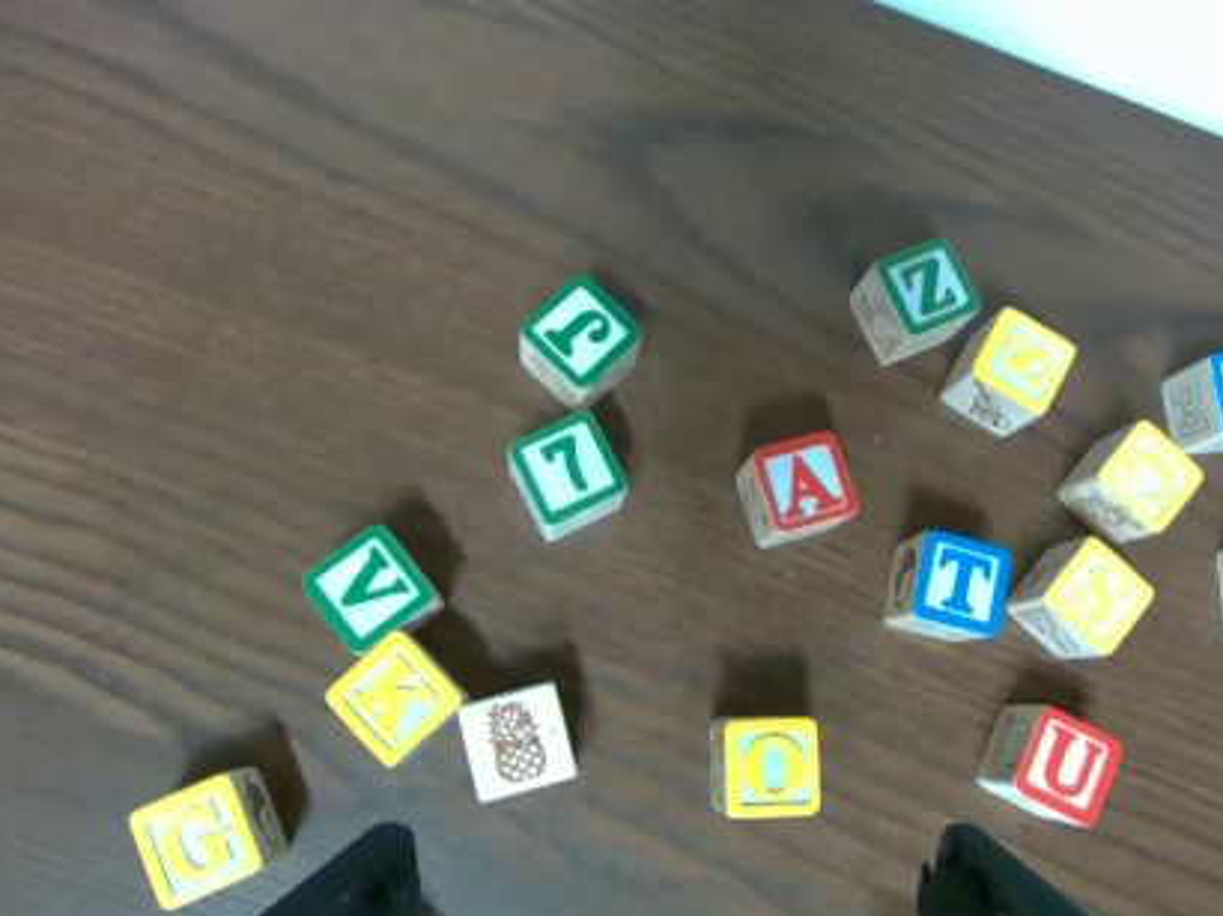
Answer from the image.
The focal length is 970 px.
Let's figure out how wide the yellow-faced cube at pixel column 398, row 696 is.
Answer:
approximately 3.1 centimeters
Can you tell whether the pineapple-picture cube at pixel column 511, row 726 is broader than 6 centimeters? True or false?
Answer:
false
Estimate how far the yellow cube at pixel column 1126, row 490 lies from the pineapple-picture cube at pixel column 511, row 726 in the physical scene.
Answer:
approximately 22.1 centimeters
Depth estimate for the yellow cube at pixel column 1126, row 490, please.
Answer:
approximately 33.3 centimeters
